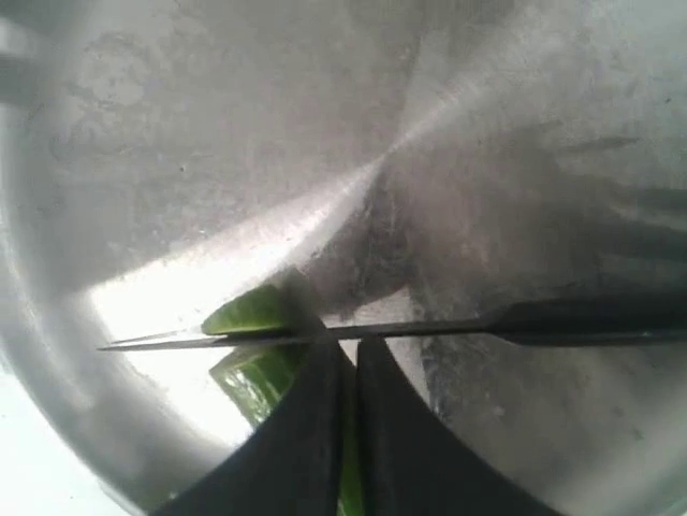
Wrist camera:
**Which way along the image's horizontal axis does the knife located at (429, 327) need to go to meet the vegetable located at (248, 313)? Reply with left or right.**
left

**Would the gripper's fingertips pass the knife located at (429, 327) on a forward move of 20 millimetres? Write 1 for yes and 0 for no.**
0

